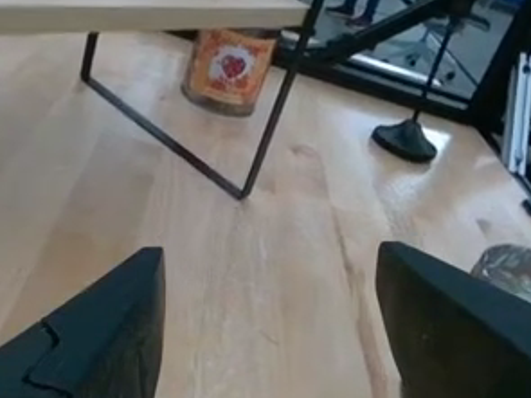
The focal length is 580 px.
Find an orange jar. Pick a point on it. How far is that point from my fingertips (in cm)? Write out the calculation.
Where the fingertips would meet: pixel (267, 265), depth ≈ 11.0 cm
Orange jar: pixel (231, 58), depth ≈ 52.9 cm
Forward = object depth - fingertip depth = 52.9 - 11.0 = 41.9 cm
Right of the fingertips ≈ 0.6 cm
Down from the fingertips ≈ -11.4 cm
Straight-line distance = √(forward² + right² + down²) = √(41.9² + 0.6² + (-11.4)²) = 43.4 cm
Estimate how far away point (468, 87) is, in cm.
79.6
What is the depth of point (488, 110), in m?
0.75
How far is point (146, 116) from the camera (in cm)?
50.4
